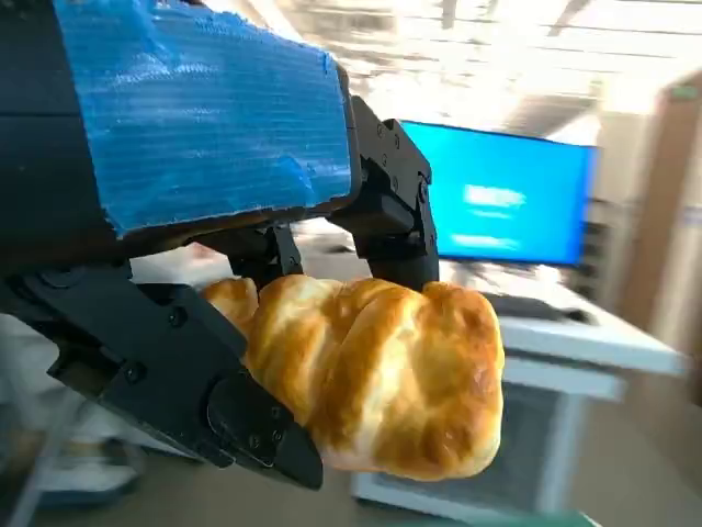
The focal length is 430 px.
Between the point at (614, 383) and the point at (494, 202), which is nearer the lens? The point at (614, 383).
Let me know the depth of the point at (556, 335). 1.024 m.
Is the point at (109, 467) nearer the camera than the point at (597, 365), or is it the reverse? The point at (597, 365).
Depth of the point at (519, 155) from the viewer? 1.282 m.
